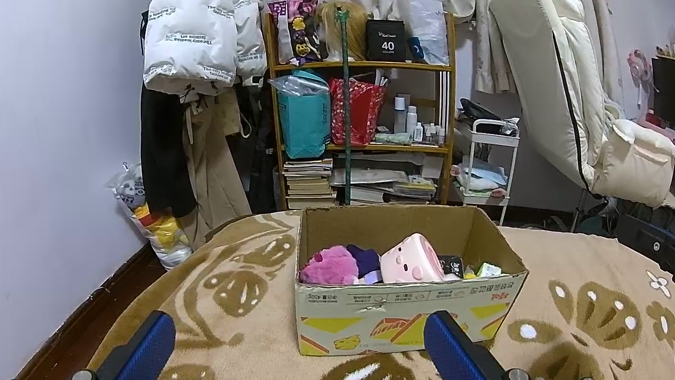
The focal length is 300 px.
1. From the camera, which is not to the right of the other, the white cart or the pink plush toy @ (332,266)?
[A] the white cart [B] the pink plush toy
B
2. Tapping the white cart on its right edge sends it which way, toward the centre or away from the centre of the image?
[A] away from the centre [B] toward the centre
B
